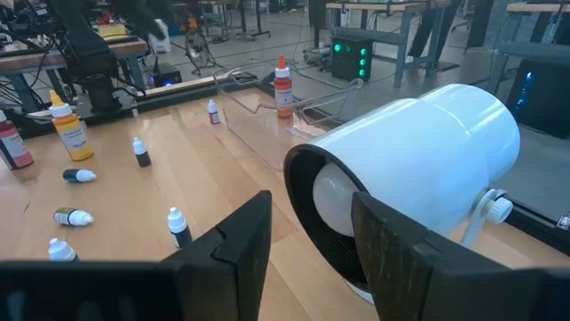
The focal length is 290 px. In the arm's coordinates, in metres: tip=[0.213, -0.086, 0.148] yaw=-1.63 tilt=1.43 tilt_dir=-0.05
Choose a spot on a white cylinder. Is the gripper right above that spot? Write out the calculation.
White cylinder: pixel (419, 160)
Going straight down, the gripper lands: below the picture
Gap right in the picture ≈ 0.066 m
Gap up in the picture ≈ 0.057 m
Picture right, in the arm's axes = (cos(yaw), sin(yaw)) = (cos(-1.63), sin(-1.63)) = (-0.059, -0.998)
Picture up, in the arm's axes = (-sin(yaw), cos(yaw)) = (0.998, -0.059)
Move = gap right × picture right + gap up × picture up = 0.066 × (-0.059, -0.998) + 0.057 × (0.998, -0.059) = (0.053, -0.069) m
Goal = tip + move = (0.213, -0.086) + (0.053, -0.069) = (0.266, -0.155) m
Length of the move = √(0.053² + (-0.069)²) = 0.087 m
Lined up (within 0.02 m)? 0.087 ≥ 0.02, so no
